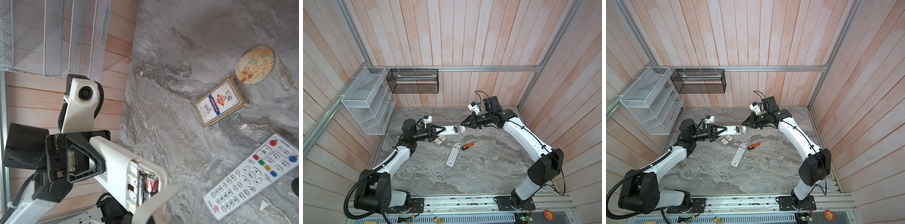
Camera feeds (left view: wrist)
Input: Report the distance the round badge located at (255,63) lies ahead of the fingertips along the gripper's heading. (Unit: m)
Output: About 0.231m.
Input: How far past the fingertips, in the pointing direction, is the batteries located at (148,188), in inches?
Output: About 1.3in.
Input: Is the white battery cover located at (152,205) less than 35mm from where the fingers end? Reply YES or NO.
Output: YES.
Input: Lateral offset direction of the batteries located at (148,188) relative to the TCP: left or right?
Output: Right.
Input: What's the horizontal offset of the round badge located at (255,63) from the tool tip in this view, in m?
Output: Right: 0.212m.
